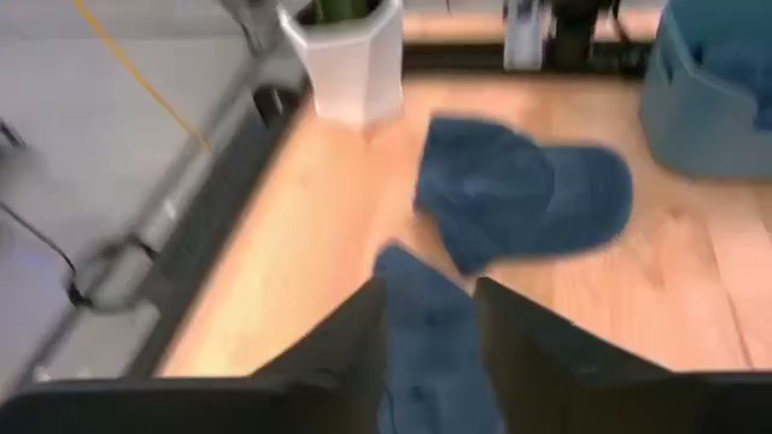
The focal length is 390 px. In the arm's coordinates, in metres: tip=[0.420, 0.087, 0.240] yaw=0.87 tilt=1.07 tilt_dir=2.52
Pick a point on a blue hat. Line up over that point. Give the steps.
Blue hat: pixel (521, 199)
Where the gripper would land: below the picture
Error right in the picture: about 0.088 m
Error up in the picture: about 0.198 m
Picture right, in the arm's axes = (cos(yaw), sin(yaw)) = (cos(0.87), sin(0.87)) = (0.645, 0.764)
Picture up, in the arm's axes = (-sin(yaw), cos(yaw)) = (-0.764, 0.645)
Move = error right * picture right + error up * picture up = 0.088 * (0.645, 0.764) + 0.198 * (-0.764, 0.645) = (-0.095, 0.195) m
New position = tip + move = (0.420, 0.087) + (-0.095, 0.195) = (0.325, 0.282) m
Distance to move = sqrt((-0.095)^2 + 0.195^2) = 0.217 m
Already lined up (within 0.02 m)? 0.217 >= 0.02, so no
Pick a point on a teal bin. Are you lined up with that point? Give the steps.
Teal bin: pixel (708, 142)
Where the gripper would land: below the picture
Error right in the picture: about 0.271 m
Error up in the picture: about 0.242 m
Picture right, in the arm's axes = (cos(yaw), sin(yaw)) = (cos(0.87), sin(0.87)) = (0.645, 0.764)
Picture up, in the arm's axes = (-sin(yaw), cos(yaw)) = (-0.764, 0.645)
Move = error right * picture right + error up * picture up = 0.271 * (0.645, 0.764) + 0.242 * (-0.764, 0.645) = (-0.010, 0.363) m
New position = tip + move = (0.420, 0.087) + (-0.010, 0.363) = (0.410, 0.450) m
Distance to move = sqrt((-0.010)^2 + 0.363^2) = 0.363 m
Lined up (within 0.02 m)? 0.363 >= 0.02, so no
